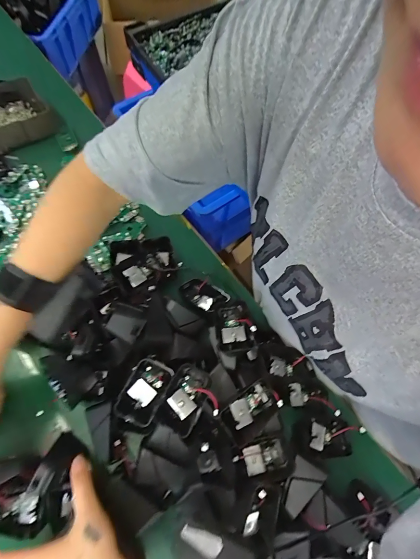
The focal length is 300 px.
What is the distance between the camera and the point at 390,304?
20.5 cm

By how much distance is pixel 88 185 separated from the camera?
0.284m

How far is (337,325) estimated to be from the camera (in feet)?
0.829

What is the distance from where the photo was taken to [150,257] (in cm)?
42.5

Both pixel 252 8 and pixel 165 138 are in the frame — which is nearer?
pixel 252 8

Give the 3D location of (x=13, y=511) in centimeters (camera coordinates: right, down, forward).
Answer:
(-21.9, 26.0, 33.2)

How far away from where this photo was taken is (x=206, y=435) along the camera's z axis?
33.8cm

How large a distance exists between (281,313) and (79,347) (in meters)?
0.233

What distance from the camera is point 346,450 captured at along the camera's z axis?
1.214ft

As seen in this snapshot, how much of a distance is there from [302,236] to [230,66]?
0.450 ft

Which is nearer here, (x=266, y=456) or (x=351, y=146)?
(x=351, y=146)

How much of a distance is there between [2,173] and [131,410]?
1.410 feet

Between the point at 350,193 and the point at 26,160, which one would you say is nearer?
the point at 350,193

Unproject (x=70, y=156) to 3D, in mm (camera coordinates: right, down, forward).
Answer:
(-247, -217, 525)

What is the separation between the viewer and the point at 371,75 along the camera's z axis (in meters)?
0.181

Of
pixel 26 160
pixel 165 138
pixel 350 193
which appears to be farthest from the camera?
pixel 26 160

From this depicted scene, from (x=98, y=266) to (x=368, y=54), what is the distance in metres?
0.393

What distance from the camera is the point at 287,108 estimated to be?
21.5 cm

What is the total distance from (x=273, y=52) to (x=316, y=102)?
0.044 meters

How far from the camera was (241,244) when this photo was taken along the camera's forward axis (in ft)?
3.027

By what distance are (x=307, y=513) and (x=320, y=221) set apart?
1.010 ft

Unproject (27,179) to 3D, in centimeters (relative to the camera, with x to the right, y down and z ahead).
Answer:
(-29.8, -16.4, 48.4)

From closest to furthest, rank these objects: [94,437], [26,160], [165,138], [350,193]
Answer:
[350,193], [165,138], [94,437], [26,160]
